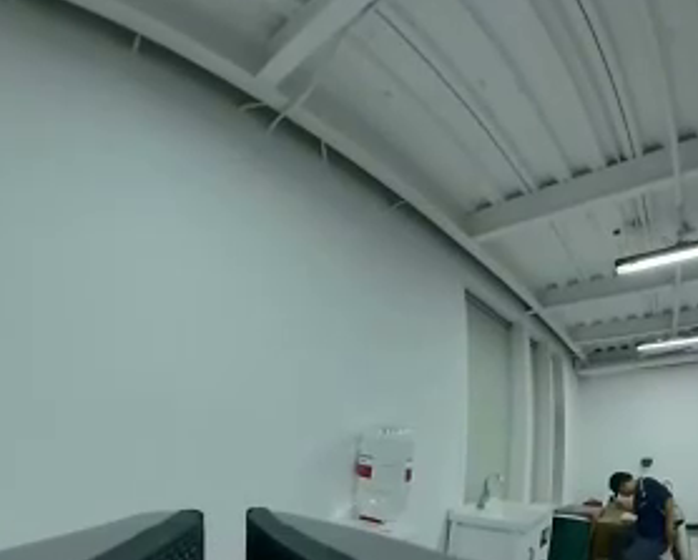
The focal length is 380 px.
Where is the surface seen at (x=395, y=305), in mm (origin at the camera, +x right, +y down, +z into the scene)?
(266, 141, 2217)

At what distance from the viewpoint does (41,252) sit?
2.881 feet

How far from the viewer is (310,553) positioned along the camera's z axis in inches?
2.88

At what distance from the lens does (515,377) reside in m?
3.560

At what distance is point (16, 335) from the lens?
0.770 m

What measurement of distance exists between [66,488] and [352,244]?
1.699 meters

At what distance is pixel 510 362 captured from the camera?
363.6 centimetres

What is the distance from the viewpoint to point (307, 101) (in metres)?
1.940

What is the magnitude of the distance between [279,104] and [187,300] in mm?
1136

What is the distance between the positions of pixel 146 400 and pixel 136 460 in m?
0.201

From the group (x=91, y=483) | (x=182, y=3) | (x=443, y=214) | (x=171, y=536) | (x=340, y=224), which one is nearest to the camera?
(x=171, y=536)

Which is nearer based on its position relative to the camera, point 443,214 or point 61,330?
point 61,330

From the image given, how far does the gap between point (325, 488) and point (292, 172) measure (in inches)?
58.80

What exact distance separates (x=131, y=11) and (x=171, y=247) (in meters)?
1.036

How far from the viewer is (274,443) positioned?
1.414 meters

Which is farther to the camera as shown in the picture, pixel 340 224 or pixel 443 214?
pixel 443 214

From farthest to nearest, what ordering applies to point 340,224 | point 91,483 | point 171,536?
point 340,224 → point 91,483 → point 171,536

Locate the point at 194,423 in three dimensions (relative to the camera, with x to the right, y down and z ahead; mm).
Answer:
(-514, 501, 1166)

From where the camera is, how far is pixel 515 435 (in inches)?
132.94

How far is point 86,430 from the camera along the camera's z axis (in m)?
0.869

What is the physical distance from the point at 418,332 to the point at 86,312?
1850 millimetres

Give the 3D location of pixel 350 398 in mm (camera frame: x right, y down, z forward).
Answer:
(22, 562, 1795)
